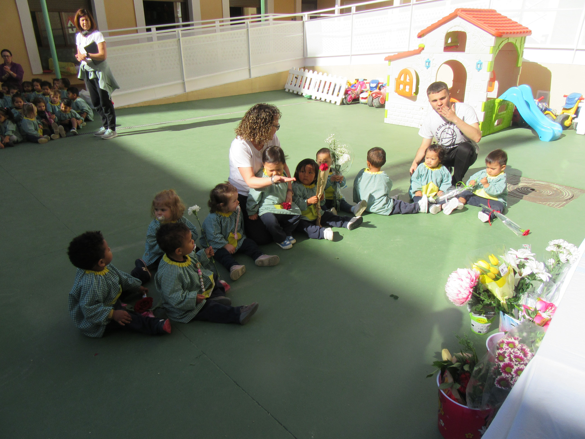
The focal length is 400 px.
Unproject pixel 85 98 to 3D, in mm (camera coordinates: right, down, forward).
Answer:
(-5047, -2964, 9773)

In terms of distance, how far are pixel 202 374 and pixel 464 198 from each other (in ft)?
11.3

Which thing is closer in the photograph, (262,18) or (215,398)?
(215,398)

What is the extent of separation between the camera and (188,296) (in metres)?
2.64

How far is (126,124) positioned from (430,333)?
26.0ft

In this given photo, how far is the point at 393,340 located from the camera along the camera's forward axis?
251cm

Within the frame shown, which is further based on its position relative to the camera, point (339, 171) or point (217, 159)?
point (217, 159)

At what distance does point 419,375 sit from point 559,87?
8612 mm

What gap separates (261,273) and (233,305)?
1.50 ft

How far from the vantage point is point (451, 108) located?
4508 millimetres

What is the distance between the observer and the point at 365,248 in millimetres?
3652

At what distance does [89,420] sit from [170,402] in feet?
1.29

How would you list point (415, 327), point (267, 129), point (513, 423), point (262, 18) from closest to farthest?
point (513, 423) → point (415, 327) → point (267, 129) → point (262, 18)

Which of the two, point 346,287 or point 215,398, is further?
point 346,287

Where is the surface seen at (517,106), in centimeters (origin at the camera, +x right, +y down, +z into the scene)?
(419, -211, 746)

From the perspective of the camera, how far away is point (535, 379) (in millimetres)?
1021

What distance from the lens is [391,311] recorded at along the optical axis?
9.12 feet

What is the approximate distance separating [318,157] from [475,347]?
2.38 meters

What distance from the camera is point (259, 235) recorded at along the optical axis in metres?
3.70

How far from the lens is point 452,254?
3.52 metres

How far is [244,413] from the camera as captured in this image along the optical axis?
204 cm

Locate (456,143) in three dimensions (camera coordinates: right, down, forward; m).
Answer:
(1.96, -0.90, 4.76)

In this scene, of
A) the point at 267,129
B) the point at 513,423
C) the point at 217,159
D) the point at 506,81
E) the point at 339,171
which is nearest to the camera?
the point at 513,423
